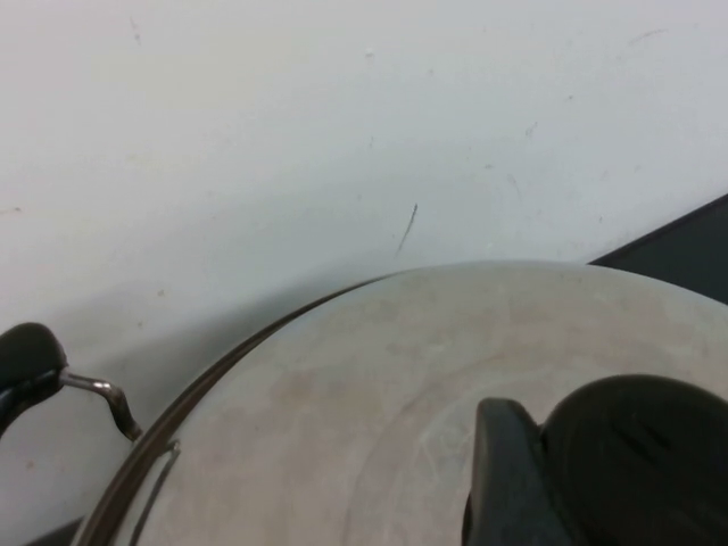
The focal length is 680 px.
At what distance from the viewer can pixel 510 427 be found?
99mm

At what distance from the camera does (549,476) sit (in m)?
0.09

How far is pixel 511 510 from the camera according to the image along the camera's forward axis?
79 mm

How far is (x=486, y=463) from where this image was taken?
91 mm

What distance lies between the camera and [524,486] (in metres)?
0.08
